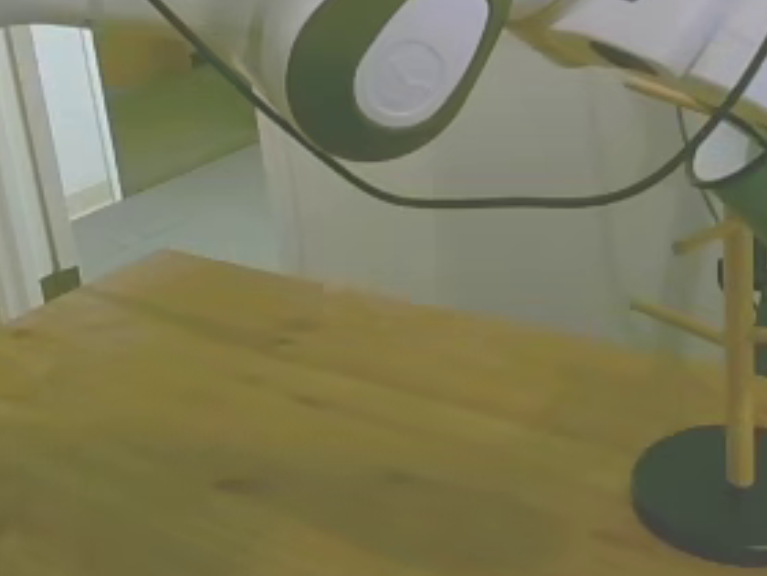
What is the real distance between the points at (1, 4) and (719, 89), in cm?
31.2
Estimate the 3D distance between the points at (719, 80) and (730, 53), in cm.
1.2
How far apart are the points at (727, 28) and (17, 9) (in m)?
0.313
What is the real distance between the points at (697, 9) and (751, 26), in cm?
2.8
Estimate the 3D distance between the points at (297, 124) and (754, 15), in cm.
19.9
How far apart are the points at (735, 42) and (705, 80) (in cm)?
2.0
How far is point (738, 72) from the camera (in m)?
0.456
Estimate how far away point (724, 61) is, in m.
0.457
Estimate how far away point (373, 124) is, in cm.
45.5
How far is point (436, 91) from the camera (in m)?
0.456
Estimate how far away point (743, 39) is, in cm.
45.6
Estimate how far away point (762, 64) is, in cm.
45.6
